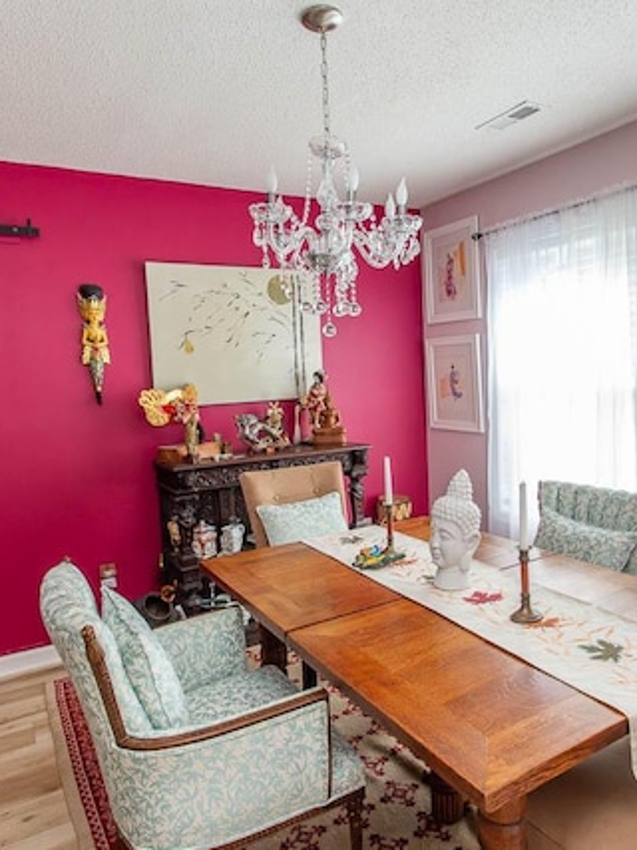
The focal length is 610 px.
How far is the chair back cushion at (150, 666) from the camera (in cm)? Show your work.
Opposite edges: (106, 585), (178, 728)
Real span ≈ 39.3 cm
Span in pixels = √((178 − 106)² + (728 − 585)²) = 160 px
Distance = focal length × real span ÷ span in pixels = 610 × 39.3 ÷ 160 = 149.8 cm
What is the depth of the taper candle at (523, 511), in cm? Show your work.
Opposite edges: (522, 481), (524, 550)
Real span ≈ 18.5 cm
Span in pixels = √((524 − 522)² + (550 − 481)²) = 69 px
Distance = focal length × real span ÷ span in pixels = 610 × 18.5 ÷ 69 = 163.6 cm
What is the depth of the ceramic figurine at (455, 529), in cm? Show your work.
Opposite edges: (460, 468), (459, 591)
Real span ≈ 37.1 cm
Span in pixels = √((460 − 459)² + (591 − 468)²) = 123 px
Distance = focal length × real span ÷ span in pixels = 610 × 37.1 ÷ 123 = 184.0 cm
